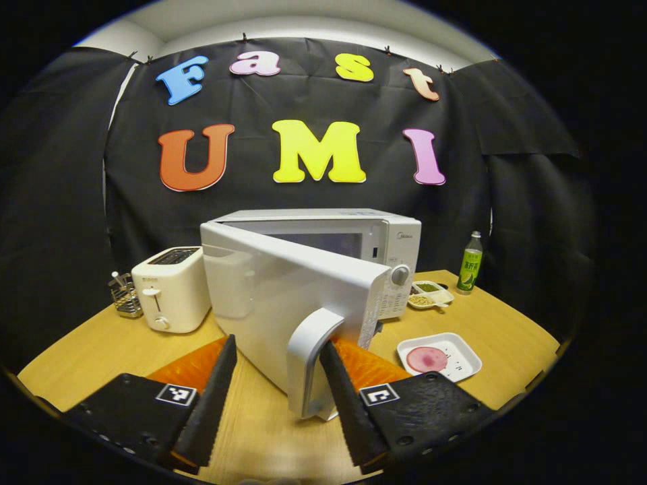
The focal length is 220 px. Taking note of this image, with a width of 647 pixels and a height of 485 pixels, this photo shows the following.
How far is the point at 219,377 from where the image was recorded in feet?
0.254

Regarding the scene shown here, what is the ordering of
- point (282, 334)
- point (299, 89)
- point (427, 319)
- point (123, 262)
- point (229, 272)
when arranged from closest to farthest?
point (282, 334), point (229, 272), point (427, 319), point (123, 262), point (299, 89)

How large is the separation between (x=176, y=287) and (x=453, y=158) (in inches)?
43.63

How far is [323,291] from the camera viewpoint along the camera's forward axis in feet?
0.457

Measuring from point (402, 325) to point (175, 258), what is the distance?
0.500 m

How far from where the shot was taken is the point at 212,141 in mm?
607

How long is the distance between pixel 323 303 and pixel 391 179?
744mm

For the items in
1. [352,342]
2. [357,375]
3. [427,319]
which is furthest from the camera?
[427,319]

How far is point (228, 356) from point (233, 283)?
0.493 feet

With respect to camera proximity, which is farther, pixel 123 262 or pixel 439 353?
pixel 123 262

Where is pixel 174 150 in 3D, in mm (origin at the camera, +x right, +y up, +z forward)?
(-512, 385, 565)

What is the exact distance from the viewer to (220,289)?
11.16 inches

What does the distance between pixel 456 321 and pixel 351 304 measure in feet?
1.430

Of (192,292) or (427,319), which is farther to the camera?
(427,319)

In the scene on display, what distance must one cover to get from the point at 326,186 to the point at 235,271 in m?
0.579

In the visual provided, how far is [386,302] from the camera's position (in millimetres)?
411

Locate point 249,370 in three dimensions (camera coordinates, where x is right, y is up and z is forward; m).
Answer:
(-0.103, -0.222, 0.258)

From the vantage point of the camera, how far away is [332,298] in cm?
13.5

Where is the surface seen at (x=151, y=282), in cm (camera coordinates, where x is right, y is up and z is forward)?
(-28.9, -7.9, 27.6)

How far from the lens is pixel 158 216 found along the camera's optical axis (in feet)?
1.896

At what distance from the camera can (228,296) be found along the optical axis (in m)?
0.263

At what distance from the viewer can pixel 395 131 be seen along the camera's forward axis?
2.437ft

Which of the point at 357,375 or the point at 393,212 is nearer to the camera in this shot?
the point at 357,375
